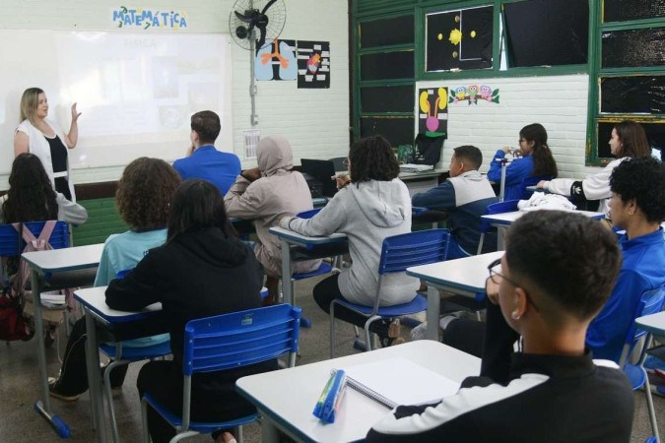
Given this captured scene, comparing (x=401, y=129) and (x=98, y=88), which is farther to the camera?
(x=401, y=129)

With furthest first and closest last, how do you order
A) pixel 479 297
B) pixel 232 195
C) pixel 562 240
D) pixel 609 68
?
pixel 609 68
pixel 232 195
pixel 479 297
pixel 562 240

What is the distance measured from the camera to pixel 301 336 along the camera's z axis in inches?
178

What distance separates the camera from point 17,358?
4.21 m

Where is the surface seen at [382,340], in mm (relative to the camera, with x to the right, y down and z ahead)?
(261, 616, 3668)

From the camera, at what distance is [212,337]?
7.27ft

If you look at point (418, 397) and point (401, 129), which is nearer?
point (418, 397)

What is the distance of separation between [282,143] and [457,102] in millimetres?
2852

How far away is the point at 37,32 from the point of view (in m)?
5.76

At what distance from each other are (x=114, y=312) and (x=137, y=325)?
217mm

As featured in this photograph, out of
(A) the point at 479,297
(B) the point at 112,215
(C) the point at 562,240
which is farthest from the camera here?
(B) the point at 112,215

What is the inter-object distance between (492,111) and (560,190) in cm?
137

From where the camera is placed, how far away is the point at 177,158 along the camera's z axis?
6.67 metres

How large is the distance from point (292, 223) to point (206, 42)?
347 cm

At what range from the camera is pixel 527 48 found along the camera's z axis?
5.95 meters

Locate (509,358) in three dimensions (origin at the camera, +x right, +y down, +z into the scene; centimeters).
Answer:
(36, 28, 144)

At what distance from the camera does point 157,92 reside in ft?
21.2

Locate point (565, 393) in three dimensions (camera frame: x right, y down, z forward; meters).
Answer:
(0.39, 0.29, 1.17)

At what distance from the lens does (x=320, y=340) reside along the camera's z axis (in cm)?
445

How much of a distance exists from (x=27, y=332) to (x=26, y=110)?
7.79 ft

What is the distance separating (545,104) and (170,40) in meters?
3.37

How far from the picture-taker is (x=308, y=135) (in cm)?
748
